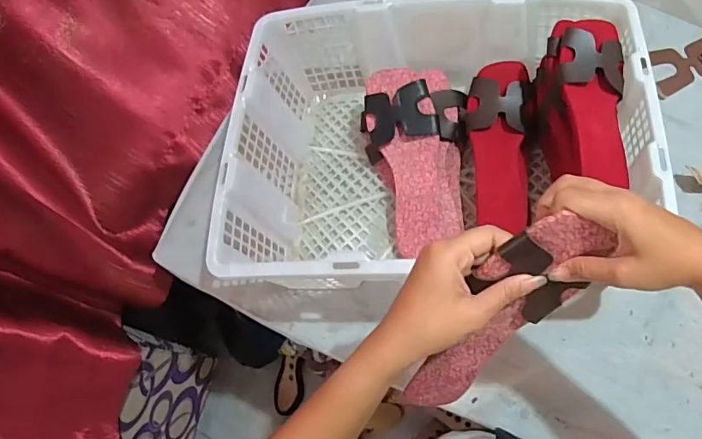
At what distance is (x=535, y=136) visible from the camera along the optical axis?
63.1 centimetres

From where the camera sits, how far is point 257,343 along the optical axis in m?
1.41

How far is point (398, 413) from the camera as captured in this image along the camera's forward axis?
50.22 inches

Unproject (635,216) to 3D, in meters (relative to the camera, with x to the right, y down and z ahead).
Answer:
(0.172, -0.005, 0.290)

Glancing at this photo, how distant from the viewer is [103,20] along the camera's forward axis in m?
0.70

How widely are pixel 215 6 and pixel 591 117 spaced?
2.139ft

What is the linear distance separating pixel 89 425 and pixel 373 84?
716 mm

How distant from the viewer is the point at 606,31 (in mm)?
531

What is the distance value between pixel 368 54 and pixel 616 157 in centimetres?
35.4

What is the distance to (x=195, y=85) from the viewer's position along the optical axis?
852mm

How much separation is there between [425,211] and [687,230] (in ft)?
1.20

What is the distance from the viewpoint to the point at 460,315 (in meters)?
0.32

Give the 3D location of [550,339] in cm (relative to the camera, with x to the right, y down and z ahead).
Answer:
(22.9, 13.9, 56.9)

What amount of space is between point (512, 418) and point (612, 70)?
1.361 feet

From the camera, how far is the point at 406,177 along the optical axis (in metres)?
0.64

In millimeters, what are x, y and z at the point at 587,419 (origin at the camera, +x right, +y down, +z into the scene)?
(261, 225, 519)

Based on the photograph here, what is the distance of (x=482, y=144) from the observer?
622mm

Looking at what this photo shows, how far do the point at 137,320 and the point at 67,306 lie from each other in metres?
0.28
